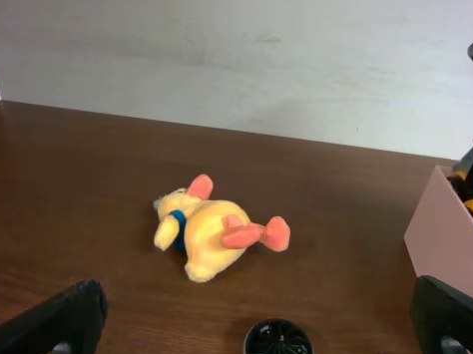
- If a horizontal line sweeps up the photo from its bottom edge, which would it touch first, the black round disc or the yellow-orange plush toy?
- the black round disc
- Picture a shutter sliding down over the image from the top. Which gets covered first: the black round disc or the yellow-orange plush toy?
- the yellow-orange plush toy
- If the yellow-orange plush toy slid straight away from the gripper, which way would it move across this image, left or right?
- left
